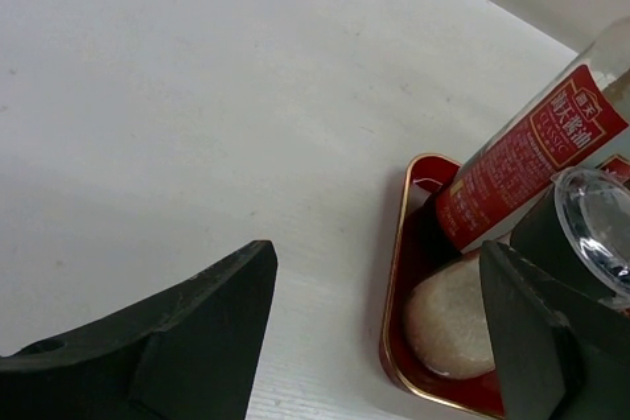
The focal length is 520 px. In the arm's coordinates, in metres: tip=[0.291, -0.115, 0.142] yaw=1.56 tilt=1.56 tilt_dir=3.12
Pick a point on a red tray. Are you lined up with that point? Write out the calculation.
Red tray: at (476, 395)
Where the gripper would land if lowered straight down: (241, 381)
Offset right in the picture ≈ 0.130 m
Offset up in the picture ≈ 0.011 m (measured in the arm's xy plane; from this camera angle, the point appears below the landing spot)
Picture right, in the arm's axes = (cos(yaw), sin(yaw)) = (cos(1.56), sin(1.56)) = (0.011, 1.000)
Picture up, in the arm's axes = (-sin(yaw), cos(yaw)) = (-1.000, 0.011)
Move = offset right × picture right + offset up × picture up = 0.130 × (0.011, 1.000) + 0.011 × (-1.000, 0.011) = (-0.010, 0.130) m
Target = tip + move = (0.291, -0.115) + (-0.010, 0.130) = (0.281, 0.015) m
Length of the move = √((-0.010)² + 0.130²) = 0.130 m
Lined up (within 0.02 m)? 0.130 ≥ 0.02, so no
